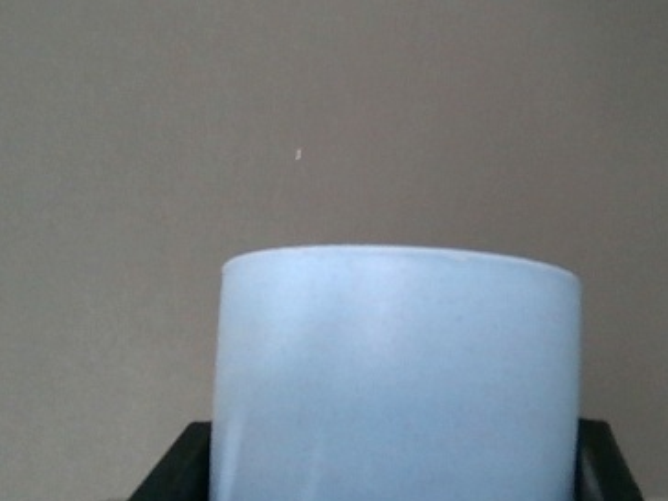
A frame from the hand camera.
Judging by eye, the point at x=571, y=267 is 48.0 cm from the camera.
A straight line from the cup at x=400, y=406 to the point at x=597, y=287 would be 41.3 cm long.
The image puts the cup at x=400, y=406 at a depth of 10.8 cm.
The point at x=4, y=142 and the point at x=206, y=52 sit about 14.4 cm from each other.
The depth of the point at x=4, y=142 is 48.7 cm.
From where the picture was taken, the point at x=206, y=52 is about 46.6 cm away.
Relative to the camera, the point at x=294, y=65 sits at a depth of 46.4 cm.
